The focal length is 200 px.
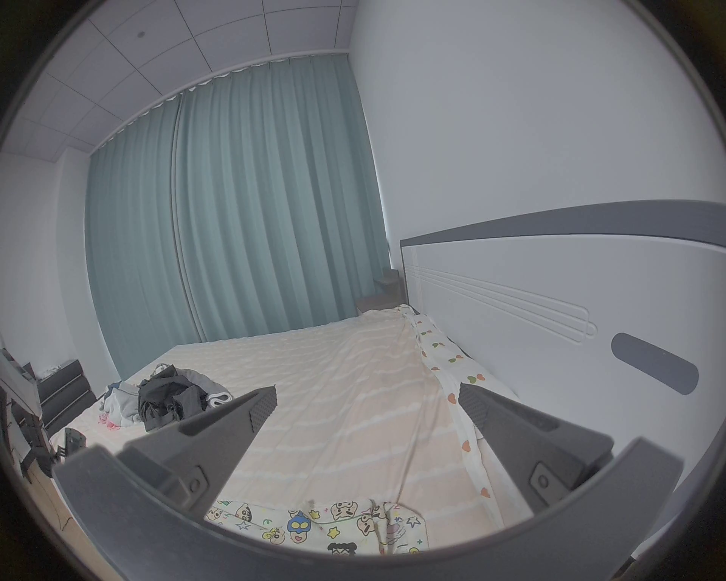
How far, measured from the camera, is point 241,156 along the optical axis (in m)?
1.255

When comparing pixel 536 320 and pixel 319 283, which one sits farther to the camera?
pixel 319 283

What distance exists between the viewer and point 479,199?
1.442 feet

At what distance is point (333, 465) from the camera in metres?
0.319

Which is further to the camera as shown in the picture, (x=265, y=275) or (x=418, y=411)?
(x=265, y=275)

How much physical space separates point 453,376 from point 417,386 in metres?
0.091

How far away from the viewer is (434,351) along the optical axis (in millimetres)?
587

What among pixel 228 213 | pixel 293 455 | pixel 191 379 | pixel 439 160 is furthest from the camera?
pixel 228 213

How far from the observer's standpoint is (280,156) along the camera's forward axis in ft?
4.261

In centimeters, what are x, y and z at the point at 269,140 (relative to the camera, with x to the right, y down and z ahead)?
(-75.2, -122.3, 125.8)

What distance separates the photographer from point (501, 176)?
1.118ft

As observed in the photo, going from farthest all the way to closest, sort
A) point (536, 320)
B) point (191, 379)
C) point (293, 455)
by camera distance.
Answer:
point (191, 379) > point (293, 455) > point (536, 320)

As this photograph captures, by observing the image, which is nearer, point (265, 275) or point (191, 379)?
point (191, 379)

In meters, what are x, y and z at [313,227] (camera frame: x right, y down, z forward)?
(-0.379, -0.492, 1.463)

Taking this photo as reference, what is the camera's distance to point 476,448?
0.282m

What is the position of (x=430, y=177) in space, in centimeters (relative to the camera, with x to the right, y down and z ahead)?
(26.8, -44.1, 67.9)

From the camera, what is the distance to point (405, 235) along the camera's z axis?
1146 millimetres

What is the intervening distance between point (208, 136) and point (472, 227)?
2109 mm

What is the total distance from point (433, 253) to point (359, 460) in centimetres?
74.3

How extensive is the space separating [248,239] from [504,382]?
5.637 feet

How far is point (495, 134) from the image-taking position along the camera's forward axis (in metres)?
0.309

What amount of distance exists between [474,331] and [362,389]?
15.00 inches

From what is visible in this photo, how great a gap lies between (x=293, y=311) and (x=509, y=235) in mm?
1523
